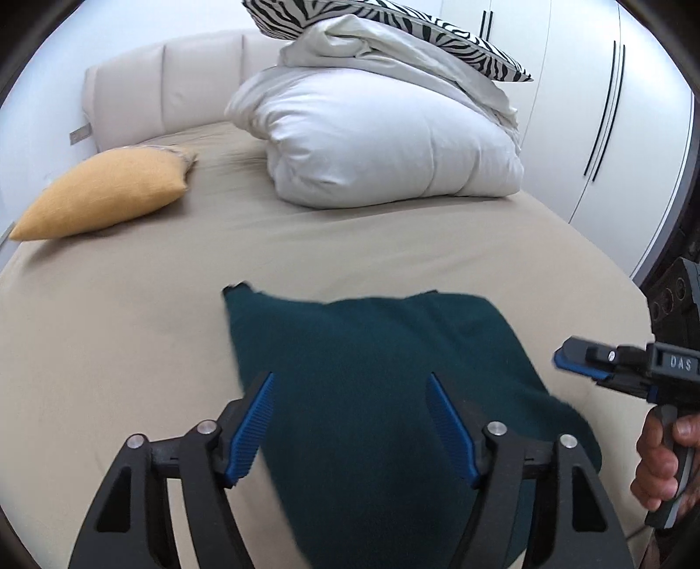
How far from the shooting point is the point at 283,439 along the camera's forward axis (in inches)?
6.13

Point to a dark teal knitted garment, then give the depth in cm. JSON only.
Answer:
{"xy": [376, 394], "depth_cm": 18.4}

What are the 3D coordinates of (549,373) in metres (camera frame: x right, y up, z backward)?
(0.217, -0.075, -0.228)

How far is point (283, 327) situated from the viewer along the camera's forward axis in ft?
0.704

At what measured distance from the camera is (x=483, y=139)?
14.85 inches

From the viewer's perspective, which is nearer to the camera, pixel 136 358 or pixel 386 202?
pixel 136 358

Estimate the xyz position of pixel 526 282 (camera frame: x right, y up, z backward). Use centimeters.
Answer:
(25.8, 3.1, -33.2)

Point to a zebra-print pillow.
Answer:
[393, 21]

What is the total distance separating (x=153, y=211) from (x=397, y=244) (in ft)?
1.324

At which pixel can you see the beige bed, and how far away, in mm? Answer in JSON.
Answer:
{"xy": [131, 315], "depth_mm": 210}

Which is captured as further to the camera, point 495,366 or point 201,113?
point 201,113

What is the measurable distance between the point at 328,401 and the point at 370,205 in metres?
0.317

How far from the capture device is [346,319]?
233 mm

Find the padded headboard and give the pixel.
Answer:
(166,88)

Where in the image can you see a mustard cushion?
(104, 192)

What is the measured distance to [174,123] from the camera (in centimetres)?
89.6

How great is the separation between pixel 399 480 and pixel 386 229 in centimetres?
31.1

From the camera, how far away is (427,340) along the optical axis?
229 mm

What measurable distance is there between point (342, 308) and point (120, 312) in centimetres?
24.0

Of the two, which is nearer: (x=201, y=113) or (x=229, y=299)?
(x=229, y=299)

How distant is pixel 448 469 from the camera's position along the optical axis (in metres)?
0.147

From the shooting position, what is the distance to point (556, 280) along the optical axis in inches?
13.93
